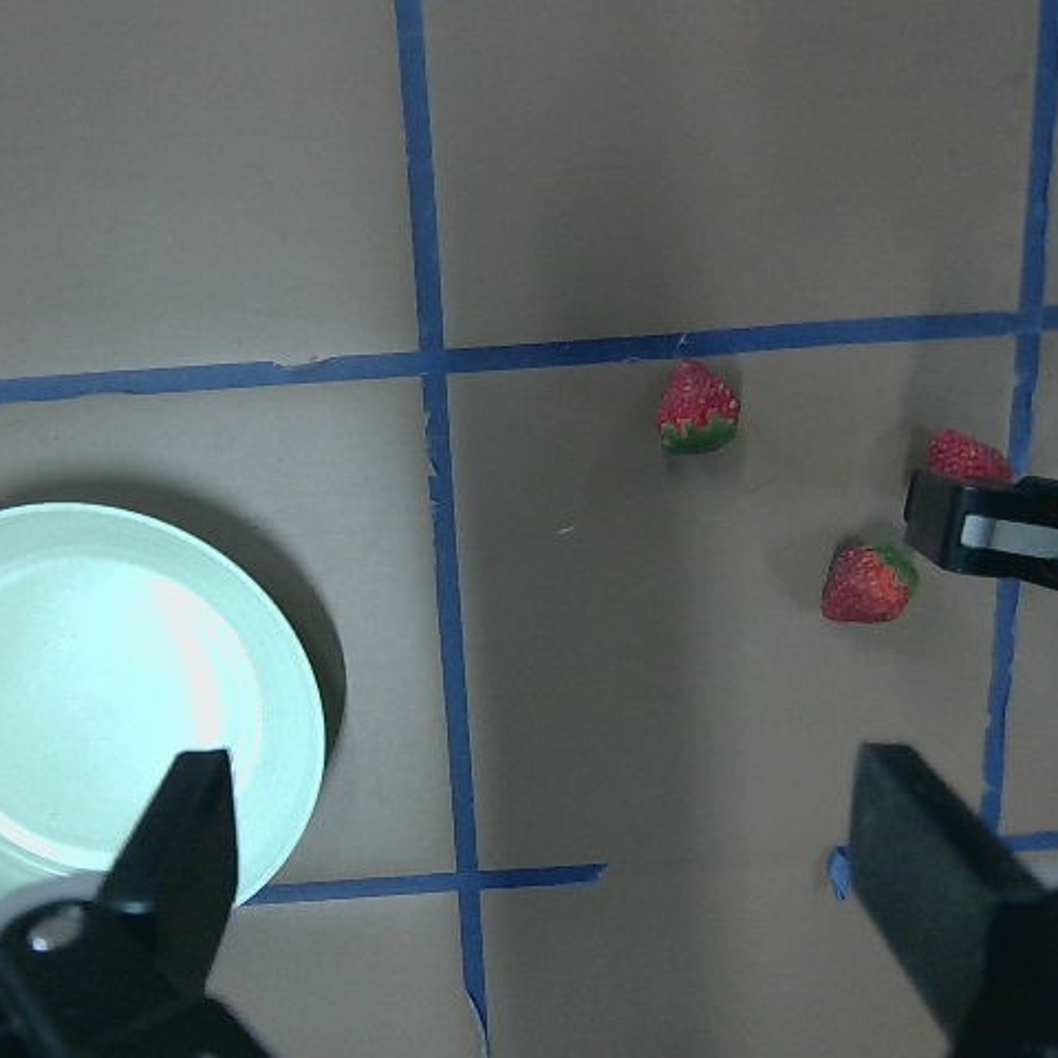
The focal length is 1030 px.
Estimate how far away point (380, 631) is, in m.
0.437
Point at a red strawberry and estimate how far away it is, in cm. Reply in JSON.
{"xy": [697, 417], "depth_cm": 38.6}
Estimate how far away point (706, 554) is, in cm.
43.1
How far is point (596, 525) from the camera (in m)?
0.427
